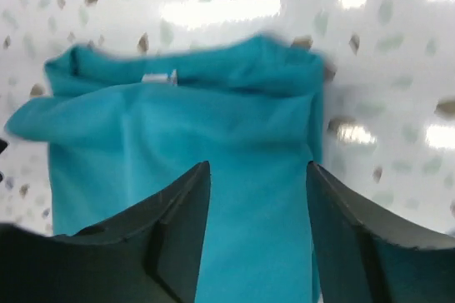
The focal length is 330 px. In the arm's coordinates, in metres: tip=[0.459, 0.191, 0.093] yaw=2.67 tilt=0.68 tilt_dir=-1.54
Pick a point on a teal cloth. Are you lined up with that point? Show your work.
Teal cloth: at (242, 109)
Where the gripper would land if lowered vertically: (287, 137)
Error right in the picture ≈ -0.028 m
Error up in the picture ≈ 0.015 m
Picture right, in the arm's axes = (cos(yaw), sin(yaw)) = (cos(2.67), sin(2.67)) = (-0.891, 0.454)
Picture up, in the arm's axes = (-sin(yaw), cos(yaw)) = (-0.454, -0.891)
Move = error right × picture right + error up × picture up = -0.028 × (-0.891, 0.454) + 0.015 × (-0.454, -0.891) = (0.018, -0.026) m
Goal = tip + move = (0.459, 0.191) + (0.018, -0.026) = (0.477, 0.165) m
Distance to move = √(0.018² + (-0.026)²) = 0.032 m
Lined up (within 0.02 m)? 0.032 ≥ 0.02, so no
